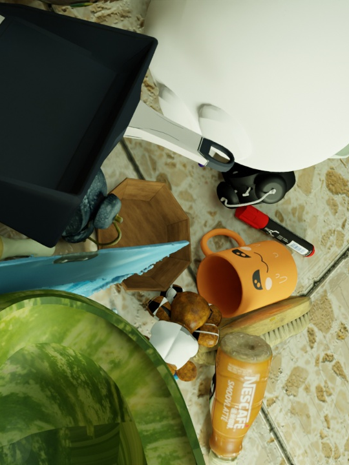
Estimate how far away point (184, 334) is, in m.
0.610
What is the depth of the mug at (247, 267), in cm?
72.4
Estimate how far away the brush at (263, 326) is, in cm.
72.8
